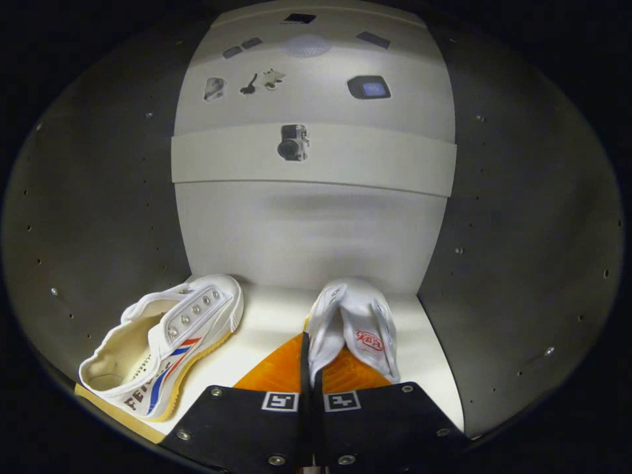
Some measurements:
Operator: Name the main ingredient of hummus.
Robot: Chickpeas
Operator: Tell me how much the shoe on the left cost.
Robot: The photo can't tell me that.
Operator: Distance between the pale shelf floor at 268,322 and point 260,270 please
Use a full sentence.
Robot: Going straight from the pale shelf floor at 268,322 to point 260,270 covers 8.3 cm.
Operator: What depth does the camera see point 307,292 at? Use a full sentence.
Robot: Point 307,292 sits 27.5 cm from the camera.
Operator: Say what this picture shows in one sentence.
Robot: A gripper with orange fingers is holding a white shoe, with another white shoe lying to its left on a pale surface.
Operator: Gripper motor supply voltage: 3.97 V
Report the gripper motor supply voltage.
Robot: 3.97 V
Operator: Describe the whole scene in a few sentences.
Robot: A wide-angle view looks down on a pale surface with dark panels on both sides. A white canvas shoe with red and blue stripes lies on the left, and a gripper with orange fingers and black-and-white markers is at a second white shoe near the middle. Pictures of a camera and other small items appear on the pale backdrop behind.
